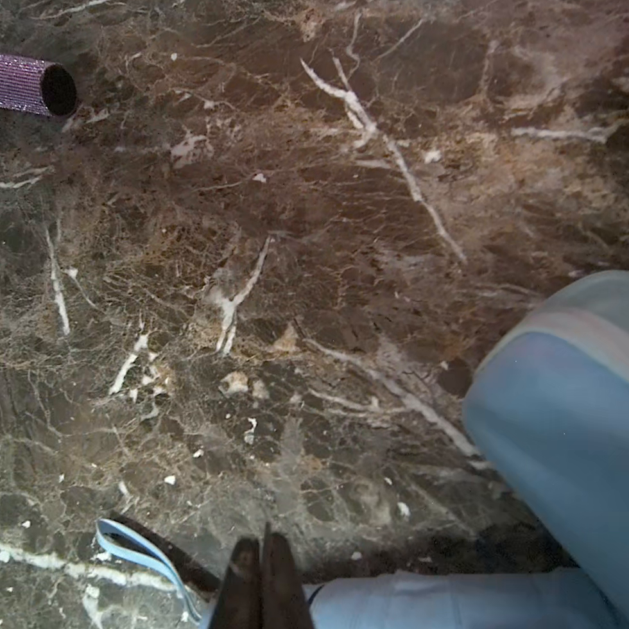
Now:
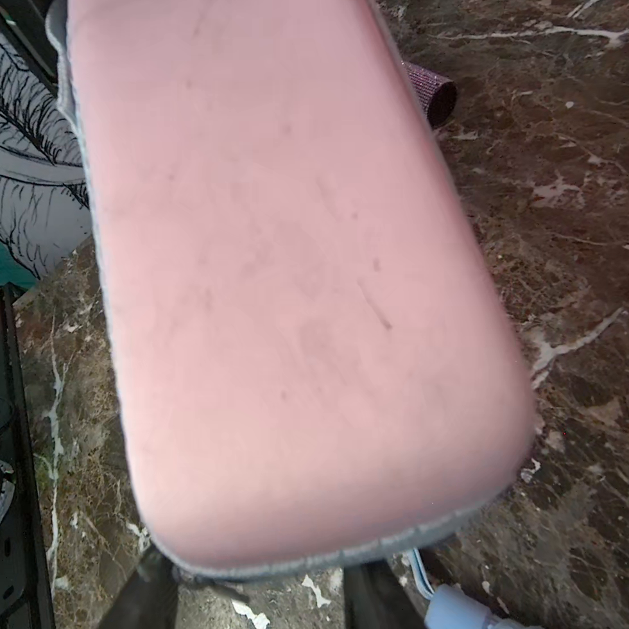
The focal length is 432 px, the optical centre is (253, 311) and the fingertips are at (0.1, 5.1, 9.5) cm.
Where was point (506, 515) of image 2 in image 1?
[246, 486]
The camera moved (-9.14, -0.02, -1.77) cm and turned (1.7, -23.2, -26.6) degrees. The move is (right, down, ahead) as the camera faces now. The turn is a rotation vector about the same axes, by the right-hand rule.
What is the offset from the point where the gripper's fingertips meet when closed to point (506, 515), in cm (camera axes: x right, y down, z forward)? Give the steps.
Same point in image 1: (246, 486)
Lens distortion: small
With the camera's turn undone = (246, 486) rotated by (-1.7, 23.2, 26.6) degrees = (335, 526)
Disparity in x = 335 - 506 = -171 px
Pixels from centre = 335 - 253 = 82 px
Depth = (focal length * move right - pixels from centre * move ahead) / disparity = (432 * (-9.14) - 82 * (-1.77)) / (-171) = (-3948.48 - (-145.14)) / (-171) = -3803.34 / (-171) = 22.2 cm
Right of the camera ≈ 13.1 cm
Down from the camera ≈ 9.7 cm
From the fingertips = (right, down, depth) - fingertips = (13.1, 9.7, 22.2) - (0.1, 5.1, 9.5) = (13.0, 4.6, 12.7) cm
Is that point where the fingertips would close? no
